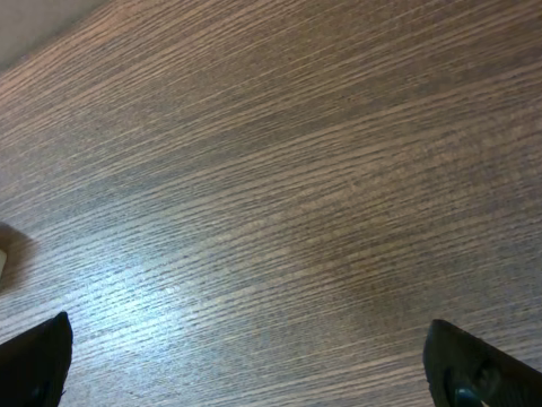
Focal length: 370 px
Estimate the camera's range to point <62, 189>. (in cm) A rough figure will do. Just the number.
19
Is point <47, 188> at less than 33 cm from the camera? (yes/no)
Yes.
depth of point <516, 164>
(in cm) A rough figure will do. Just the number.
15
Along the viewing direction, how far away is point <206, 361>? (in cm) A rough figure will do. Just the number.
17
